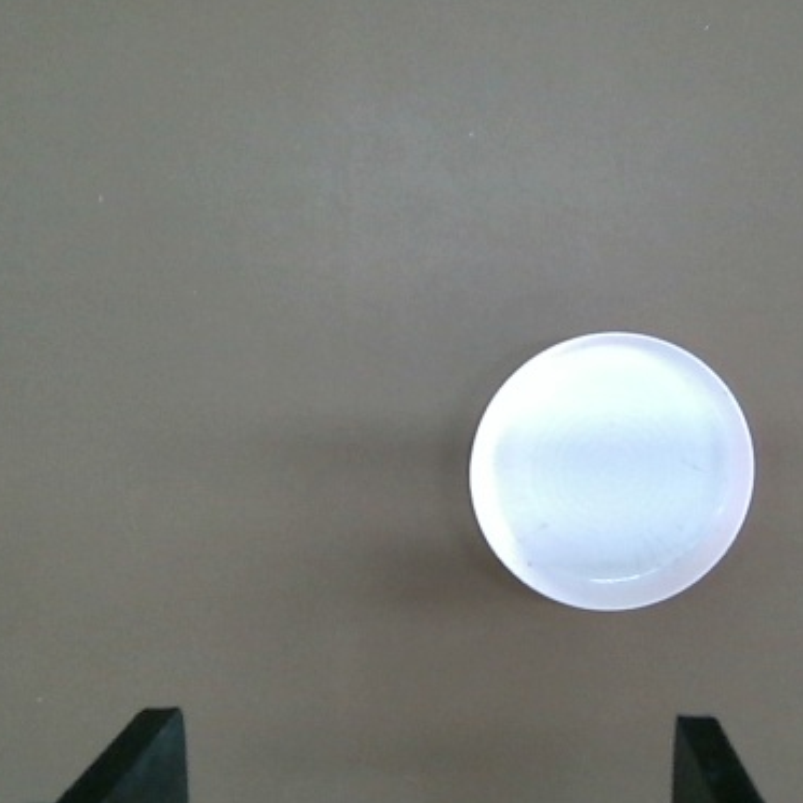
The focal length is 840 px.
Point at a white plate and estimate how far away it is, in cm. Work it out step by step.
Position in the image: (612, 451)
Endpoints: (512, 571), (712, 371)
Size in the image = sqrt((712 - 512)^2 + (571 - 371)^2) = 283 px
Real size: about 18.5 cm
Distance from the camera = focal length * real size / size in the image = 840 * 18.5 / 283 = 54.9 cm
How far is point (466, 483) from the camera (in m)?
0.560
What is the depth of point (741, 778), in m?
0.126
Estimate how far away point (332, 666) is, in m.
0.578
